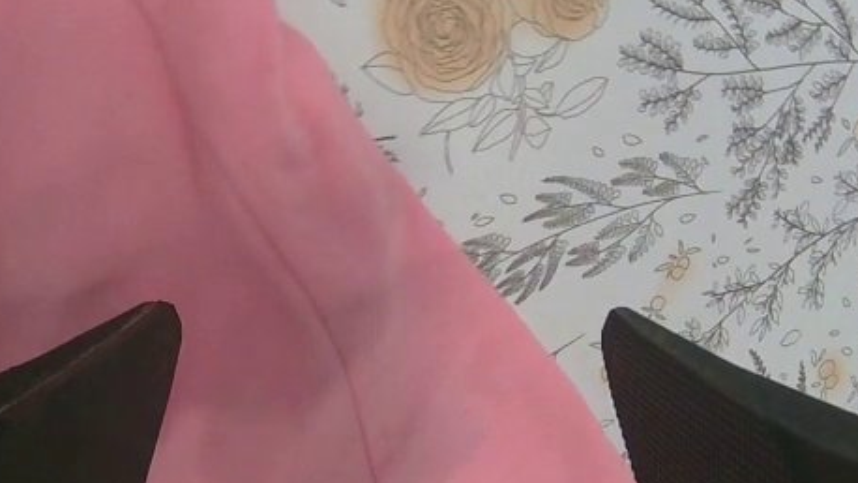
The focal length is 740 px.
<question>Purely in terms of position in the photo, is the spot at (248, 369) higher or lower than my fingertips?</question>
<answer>Lower.</answer>
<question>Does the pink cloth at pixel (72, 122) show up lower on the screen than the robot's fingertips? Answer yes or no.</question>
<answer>No.</answer>
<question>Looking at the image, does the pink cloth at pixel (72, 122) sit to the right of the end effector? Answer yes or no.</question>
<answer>No.</answer>
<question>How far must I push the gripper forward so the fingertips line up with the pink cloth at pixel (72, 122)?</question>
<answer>3.7 cm.</answer>
